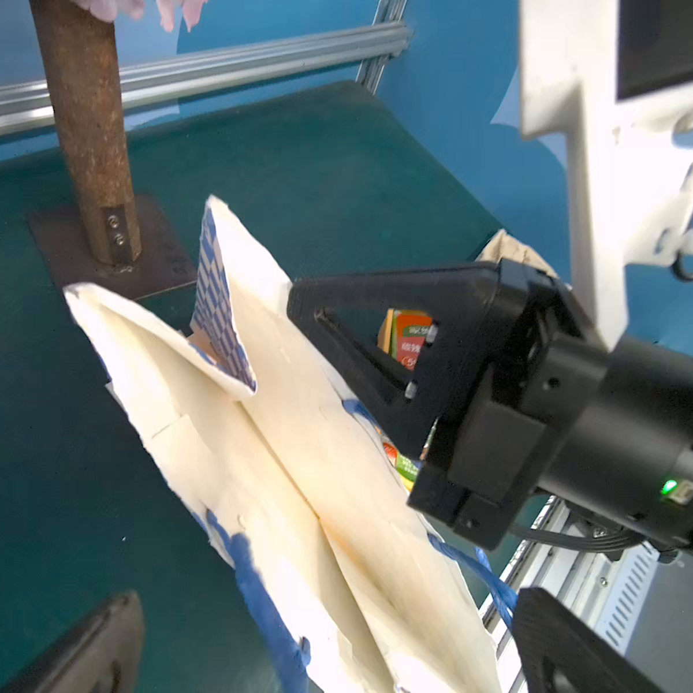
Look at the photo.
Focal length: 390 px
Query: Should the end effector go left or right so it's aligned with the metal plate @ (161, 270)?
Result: left
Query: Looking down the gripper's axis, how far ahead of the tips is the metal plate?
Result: approximately 14.9 inches
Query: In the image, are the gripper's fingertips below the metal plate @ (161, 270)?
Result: yes
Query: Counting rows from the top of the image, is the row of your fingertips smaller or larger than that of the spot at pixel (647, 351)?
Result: larger
